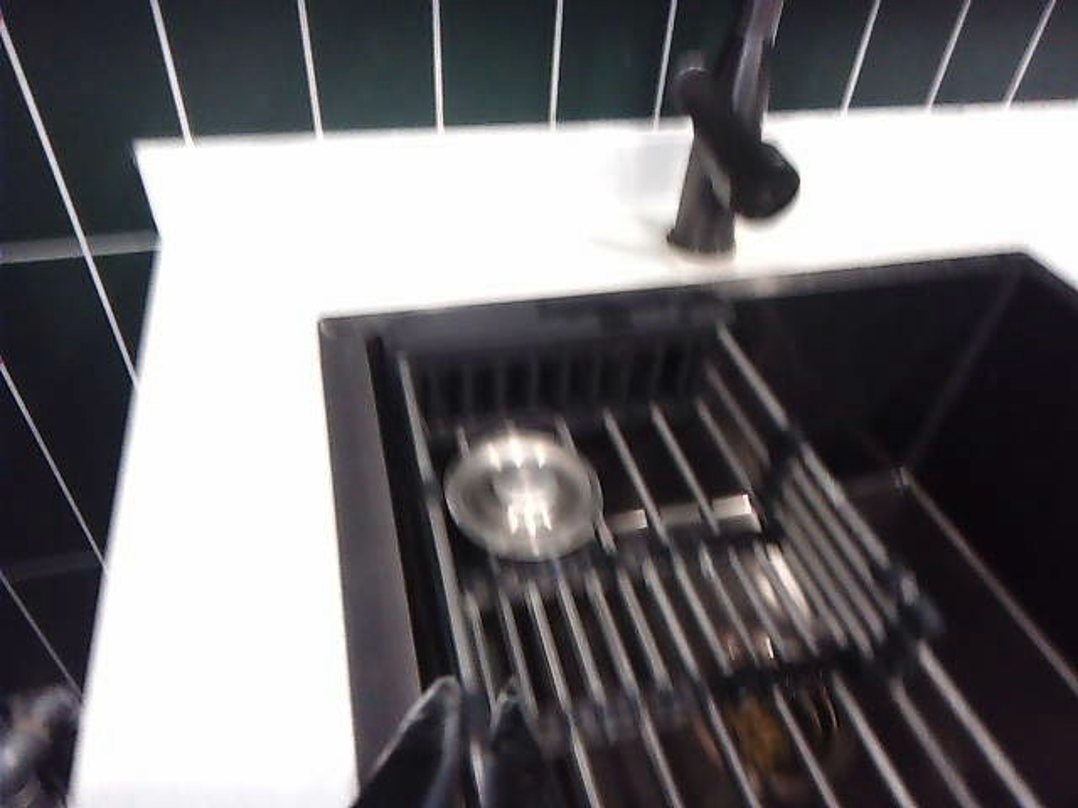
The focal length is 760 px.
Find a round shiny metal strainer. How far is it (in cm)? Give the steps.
Pixel: (522, 492)
Opposite edges: (447, 475), (598, 516)
Size in the image = √((598 - 447)² + (516 - 475)²) = 156 px
True size ≈ 8.7 cm
Distance = focal length · true size / size in the image = 760 · 8.7 / 156 = 42.4 cm
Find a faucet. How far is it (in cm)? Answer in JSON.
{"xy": [726, 143], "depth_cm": 41.4}
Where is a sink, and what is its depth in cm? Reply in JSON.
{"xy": [347, 505], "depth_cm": 32.9}
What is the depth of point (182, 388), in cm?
38.2
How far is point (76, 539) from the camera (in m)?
0.649
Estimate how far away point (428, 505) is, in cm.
34.4
